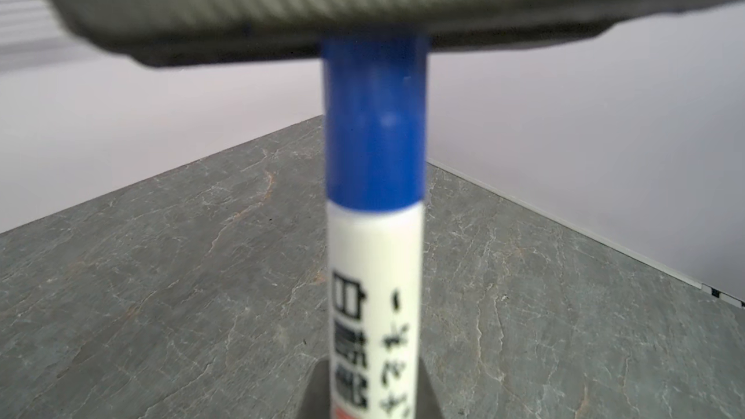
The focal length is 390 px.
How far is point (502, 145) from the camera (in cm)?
64.3
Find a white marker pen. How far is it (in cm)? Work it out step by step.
Pixel: (375, 299)
Opposite edges: (329, 273), (421, 273)
Span in pixels = 421 - 329 = 92 px
Actual span: about 1.2 cm
Distance from the camera = focal length * actual span / span in pixels = 390 * 1.2 / 92 = 5.1 cm
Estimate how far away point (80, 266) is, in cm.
41.3
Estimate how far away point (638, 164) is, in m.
0.53
